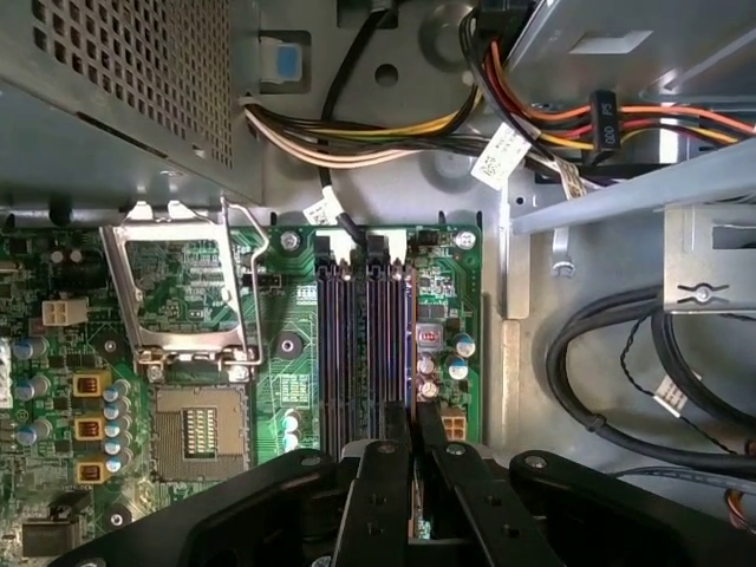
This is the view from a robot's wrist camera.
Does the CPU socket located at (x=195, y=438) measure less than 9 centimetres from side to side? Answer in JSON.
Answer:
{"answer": true}
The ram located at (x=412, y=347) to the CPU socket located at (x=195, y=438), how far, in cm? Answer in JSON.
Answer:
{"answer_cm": 9.9}
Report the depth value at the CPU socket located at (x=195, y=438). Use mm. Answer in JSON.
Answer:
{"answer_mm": 195}
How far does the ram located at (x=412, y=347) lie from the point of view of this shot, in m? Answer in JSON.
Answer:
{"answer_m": 0.188}
